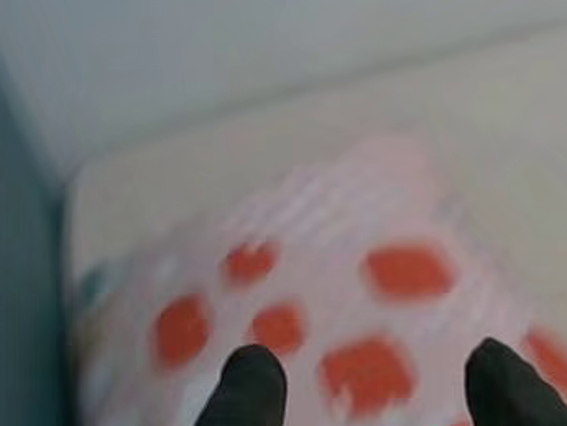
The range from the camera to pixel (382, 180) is 547 millimeters.
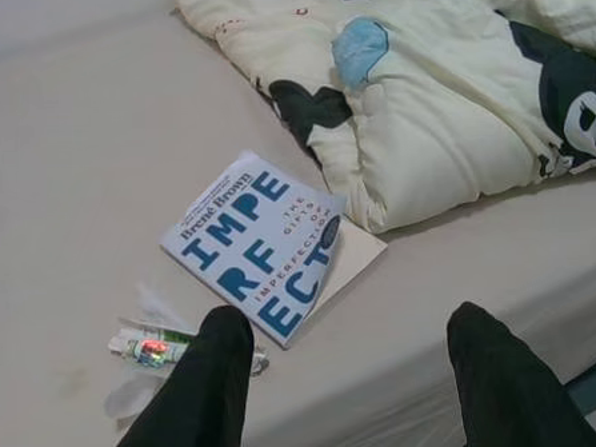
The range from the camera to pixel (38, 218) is 644 millimeters.
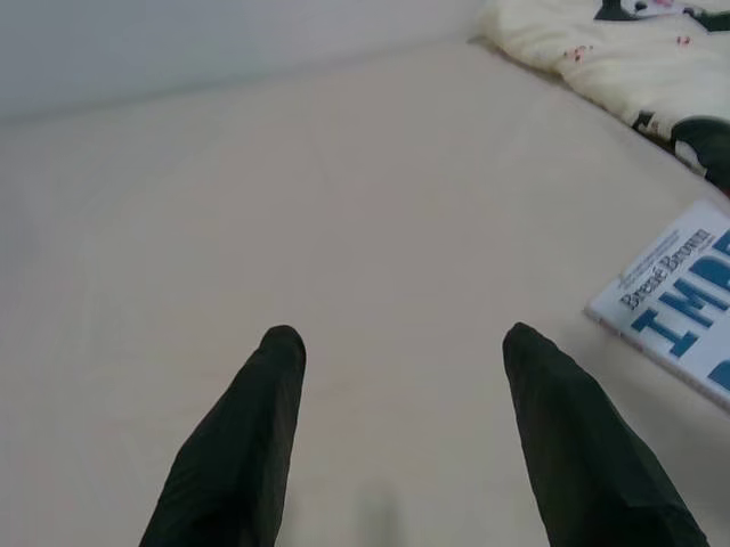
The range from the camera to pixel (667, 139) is 489 millimeters.
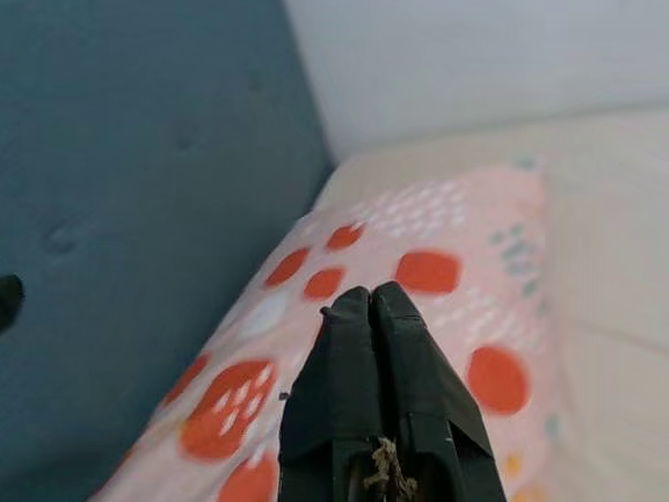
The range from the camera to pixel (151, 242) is 502 millimeters.
